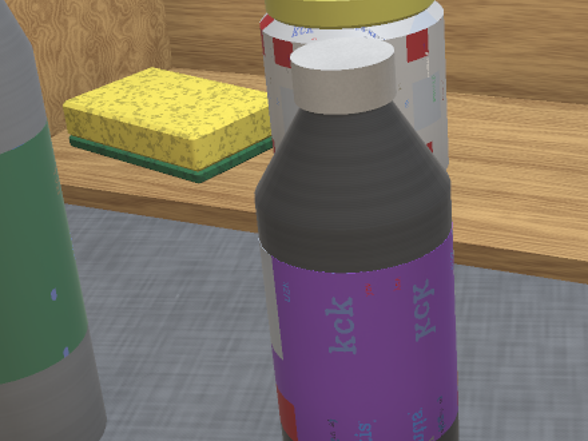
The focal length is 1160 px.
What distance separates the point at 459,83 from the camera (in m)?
0.660

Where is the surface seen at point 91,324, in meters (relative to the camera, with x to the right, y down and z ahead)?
(-0.084, 0.043, 0.484)

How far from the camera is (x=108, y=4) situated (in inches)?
27.00

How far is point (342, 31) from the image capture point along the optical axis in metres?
0.499

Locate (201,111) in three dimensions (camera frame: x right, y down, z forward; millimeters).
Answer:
(-47, -56, 597)

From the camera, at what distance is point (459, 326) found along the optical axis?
0.455 meters

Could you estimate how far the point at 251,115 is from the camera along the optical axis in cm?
59.4

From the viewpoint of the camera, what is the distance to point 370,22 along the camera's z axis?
0.497 meters

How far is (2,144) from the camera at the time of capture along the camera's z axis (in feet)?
1.141

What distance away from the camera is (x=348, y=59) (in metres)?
0.328

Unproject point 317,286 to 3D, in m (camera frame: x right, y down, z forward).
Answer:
(0.007, 0.019, 0.336)

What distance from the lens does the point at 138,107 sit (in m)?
0.611
